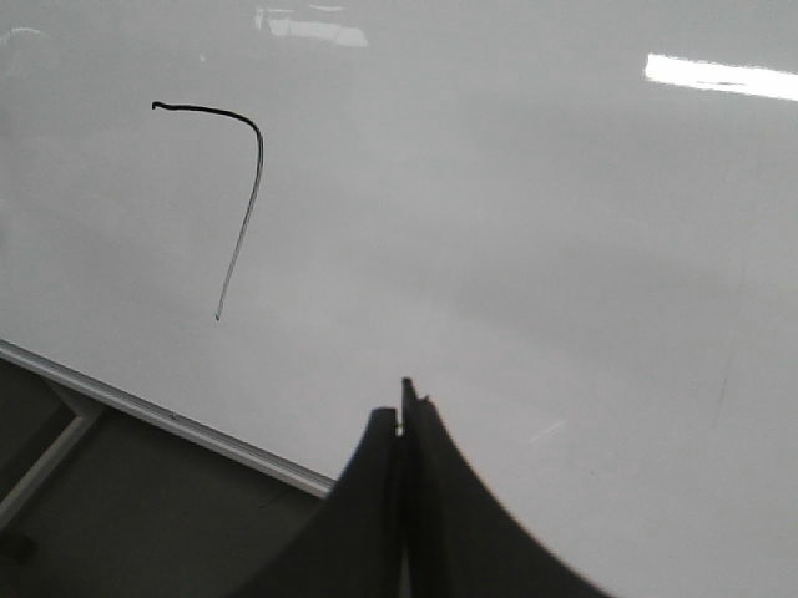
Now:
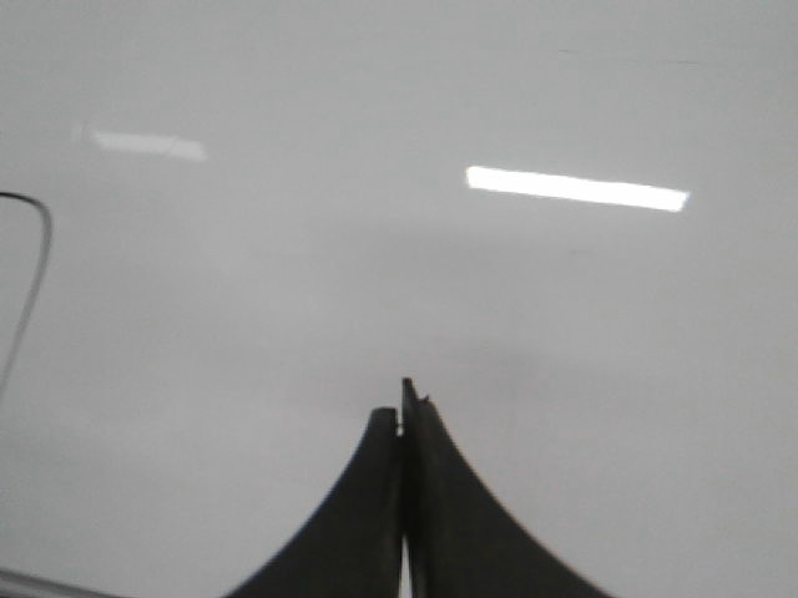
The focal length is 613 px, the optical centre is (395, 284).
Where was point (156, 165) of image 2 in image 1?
[369, 90]
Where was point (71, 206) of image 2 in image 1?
[288, 127]
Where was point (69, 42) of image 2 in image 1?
out of view
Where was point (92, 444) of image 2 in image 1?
[299, 345]
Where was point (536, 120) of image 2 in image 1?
out of view
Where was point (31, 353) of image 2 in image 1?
[249, 259]
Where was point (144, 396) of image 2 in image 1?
[345, 310]
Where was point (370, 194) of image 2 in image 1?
[591, 132]
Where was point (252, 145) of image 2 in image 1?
[467, 72]
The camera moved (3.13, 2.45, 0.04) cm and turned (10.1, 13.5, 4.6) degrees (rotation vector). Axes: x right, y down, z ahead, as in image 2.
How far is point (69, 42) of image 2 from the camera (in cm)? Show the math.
Same point in image 1: out of view, so can't triangulate
Depth by eye ~ 36.2 cm
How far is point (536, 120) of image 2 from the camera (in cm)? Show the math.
Same point in image 1: out of view, so can't triangulate
Depth by eye ~ 31.5 cm
